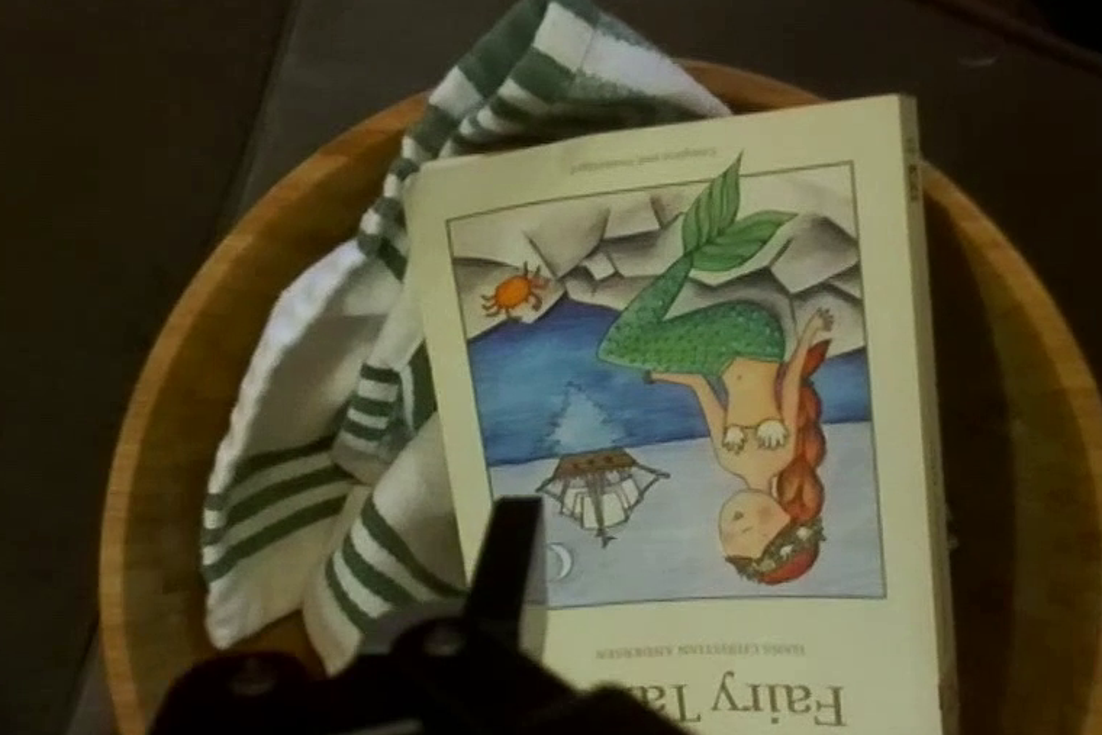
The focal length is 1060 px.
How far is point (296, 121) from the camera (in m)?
0.437
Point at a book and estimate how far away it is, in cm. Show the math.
Pixel: (673, 268)
Edge pixels: (451, 473), (937, 427)
Size in pixels = sqrt((937 - 451)**2 + (473 - 427)**2) = 488 px
Real size ~ 12.9 cm
Depth = focal length * real size / size in pixels = 1060 * 12.9 / 488 = 28.0 cm
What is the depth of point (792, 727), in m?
0.289
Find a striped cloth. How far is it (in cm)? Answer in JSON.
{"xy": [325, 532], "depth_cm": 34.5}
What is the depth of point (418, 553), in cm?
31.5
